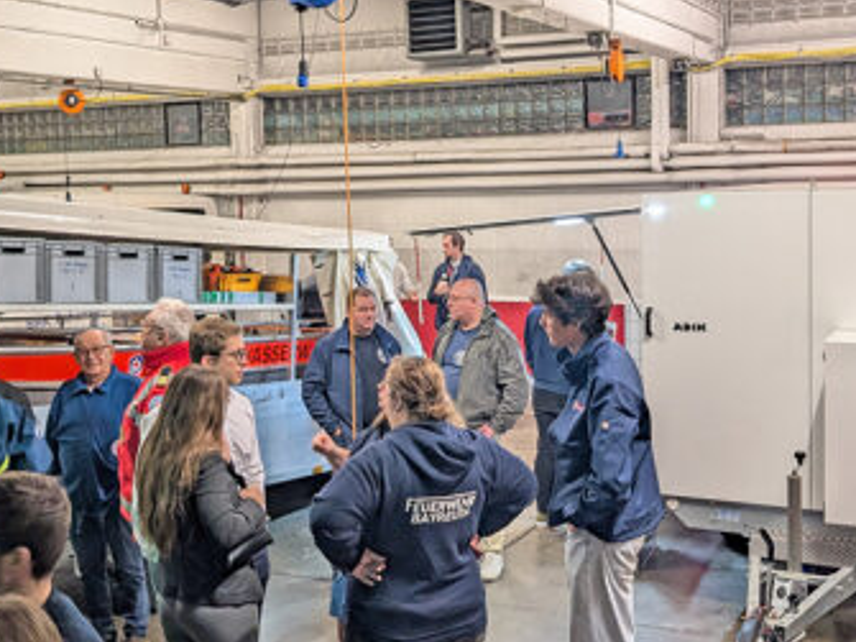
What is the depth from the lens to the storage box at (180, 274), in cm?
720.3
